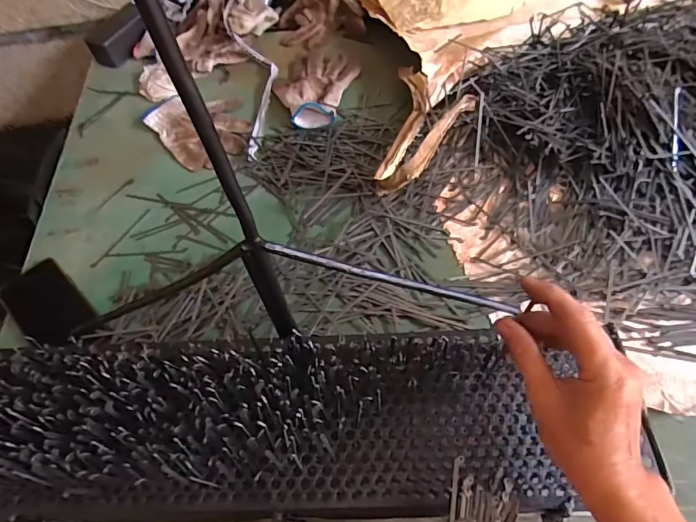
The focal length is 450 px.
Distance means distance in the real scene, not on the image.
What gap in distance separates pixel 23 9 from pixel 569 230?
112.9 centimetres

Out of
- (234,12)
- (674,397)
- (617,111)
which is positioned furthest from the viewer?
(234,12)

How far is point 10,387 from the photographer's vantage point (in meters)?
0.38

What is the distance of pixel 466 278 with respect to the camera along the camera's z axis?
0.54 metres

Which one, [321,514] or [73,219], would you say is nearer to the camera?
[321,514]

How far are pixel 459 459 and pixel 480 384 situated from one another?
67mm

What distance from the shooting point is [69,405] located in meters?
0.36

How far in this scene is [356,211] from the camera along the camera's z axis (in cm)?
61.3

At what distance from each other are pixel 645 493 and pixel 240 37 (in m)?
0.87

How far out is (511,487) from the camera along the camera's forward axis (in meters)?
0.33

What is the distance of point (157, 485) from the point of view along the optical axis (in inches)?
14.34

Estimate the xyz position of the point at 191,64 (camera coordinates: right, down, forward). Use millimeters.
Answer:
(-276, -346, 801)

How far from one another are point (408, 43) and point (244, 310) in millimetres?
482

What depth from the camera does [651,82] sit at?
59.0 cm

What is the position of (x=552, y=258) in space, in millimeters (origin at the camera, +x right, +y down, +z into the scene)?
(248, -4, 541)

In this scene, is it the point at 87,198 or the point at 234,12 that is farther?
the point at 234,12

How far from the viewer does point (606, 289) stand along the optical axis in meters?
0.50

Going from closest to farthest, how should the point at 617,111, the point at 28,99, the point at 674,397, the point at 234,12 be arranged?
the point at 674,397
the point at 617,111
the point at 234,12
the point at 28,99

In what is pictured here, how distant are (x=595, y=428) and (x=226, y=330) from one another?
0.39m

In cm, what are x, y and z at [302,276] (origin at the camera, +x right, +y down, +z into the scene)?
(-5.6, 2.0, 56.1)

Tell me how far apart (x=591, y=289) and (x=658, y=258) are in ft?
0.29

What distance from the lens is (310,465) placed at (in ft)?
1.19

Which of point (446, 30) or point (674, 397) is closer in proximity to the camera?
point (674, 397)
